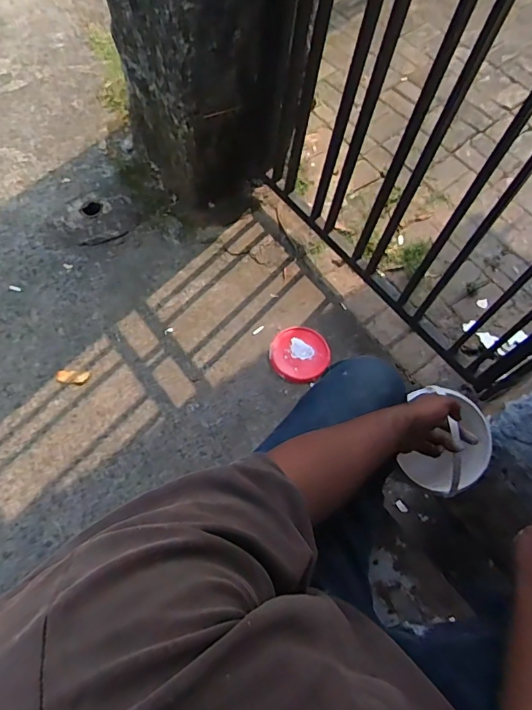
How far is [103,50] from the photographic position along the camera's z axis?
2004 millimetres

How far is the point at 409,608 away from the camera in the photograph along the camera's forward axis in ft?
2.185

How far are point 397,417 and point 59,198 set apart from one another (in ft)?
4.846

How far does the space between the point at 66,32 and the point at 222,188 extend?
4.093ft

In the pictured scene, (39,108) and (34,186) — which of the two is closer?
(34,186)

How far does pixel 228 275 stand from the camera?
1539 mm

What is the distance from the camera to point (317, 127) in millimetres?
1912

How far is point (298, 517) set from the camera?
0.367 m

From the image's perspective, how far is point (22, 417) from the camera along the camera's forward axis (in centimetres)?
128.7

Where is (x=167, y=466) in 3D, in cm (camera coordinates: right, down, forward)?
(-26.8, 30.4, 125.5)

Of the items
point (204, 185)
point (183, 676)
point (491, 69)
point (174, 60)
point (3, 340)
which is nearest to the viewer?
point (183, 676)

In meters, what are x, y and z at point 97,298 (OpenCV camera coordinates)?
(-0.539, -0.181, 1.471)

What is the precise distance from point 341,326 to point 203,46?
0.857m

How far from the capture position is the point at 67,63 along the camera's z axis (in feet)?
6.383

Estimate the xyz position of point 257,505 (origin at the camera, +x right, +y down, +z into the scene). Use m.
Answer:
(-0.006, 0.113, 0.346)

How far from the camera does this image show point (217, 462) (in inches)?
49.79

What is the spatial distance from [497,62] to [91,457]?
2.494 meters

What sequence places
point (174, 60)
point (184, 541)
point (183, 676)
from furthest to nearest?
1. point (174, 60)
2. point (184, 541)
3. point (183, 676)

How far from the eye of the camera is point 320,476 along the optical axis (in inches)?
20.94

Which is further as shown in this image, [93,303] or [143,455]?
[93,303]

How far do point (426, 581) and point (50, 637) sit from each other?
25.89 inches

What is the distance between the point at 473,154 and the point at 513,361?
3.028 feet

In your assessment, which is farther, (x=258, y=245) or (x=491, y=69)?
(x=491, y=69)
